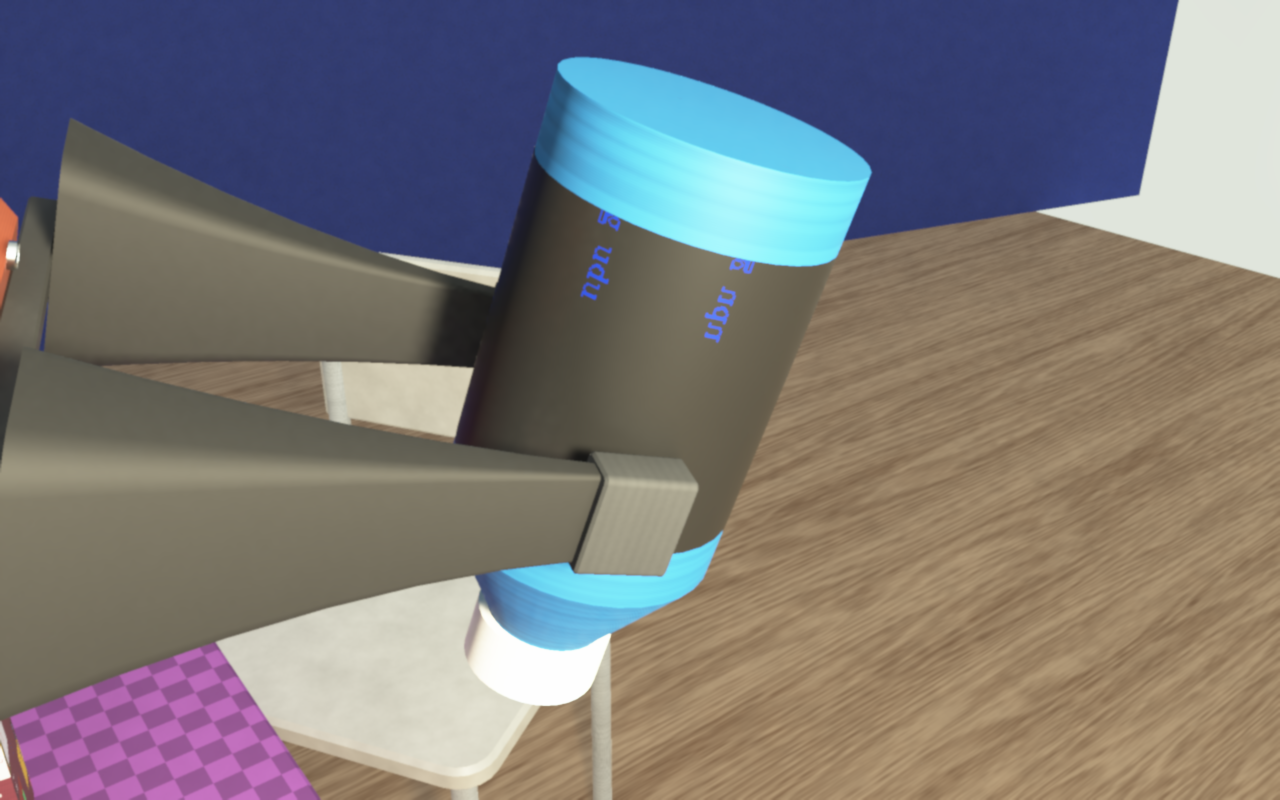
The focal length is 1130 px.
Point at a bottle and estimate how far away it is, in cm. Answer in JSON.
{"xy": [644, 328], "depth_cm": 18.5}
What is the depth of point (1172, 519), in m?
2.453
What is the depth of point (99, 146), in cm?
21.0
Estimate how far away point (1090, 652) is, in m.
2.047
